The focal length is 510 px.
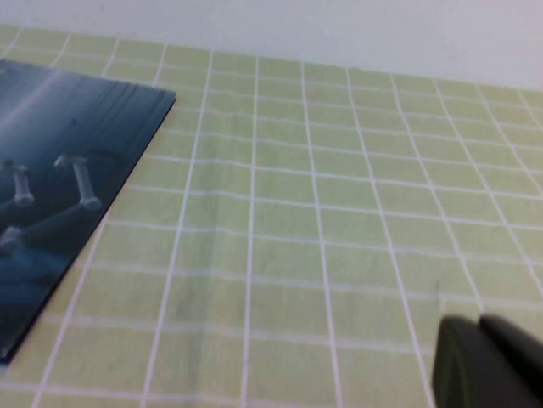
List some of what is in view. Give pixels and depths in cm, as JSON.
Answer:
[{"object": "cloth", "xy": [321, 212], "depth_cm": 37.7}, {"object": "book", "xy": [58, 195], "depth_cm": 34.5}]

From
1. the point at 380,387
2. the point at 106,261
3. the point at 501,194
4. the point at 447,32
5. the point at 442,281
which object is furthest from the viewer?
the point at 447,32

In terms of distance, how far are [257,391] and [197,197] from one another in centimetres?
15.6

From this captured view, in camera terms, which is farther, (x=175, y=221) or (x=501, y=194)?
(x=501, y=194)

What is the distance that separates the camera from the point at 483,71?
590mm

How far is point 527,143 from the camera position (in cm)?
50.7

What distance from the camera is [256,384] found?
0.262m

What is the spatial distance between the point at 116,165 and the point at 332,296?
0.186m

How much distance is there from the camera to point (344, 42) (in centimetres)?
56.4

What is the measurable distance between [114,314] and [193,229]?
0.082 metres

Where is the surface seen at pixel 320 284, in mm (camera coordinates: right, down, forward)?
(31, 43, 321)

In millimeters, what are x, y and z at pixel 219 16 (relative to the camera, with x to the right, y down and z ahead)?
(-54, -208, 543)

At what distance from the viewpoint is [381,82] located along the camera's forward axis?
1.854 feet

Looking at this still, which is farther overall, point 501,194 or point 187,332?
point 501,194

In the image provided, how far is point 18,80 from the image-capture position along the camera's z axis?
1.475ft

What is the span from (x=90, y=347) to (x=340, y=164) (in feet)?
0.818

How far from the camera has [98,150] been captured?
39.2 centimetres

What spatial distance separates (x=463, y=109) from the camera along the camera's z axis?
54.4cm
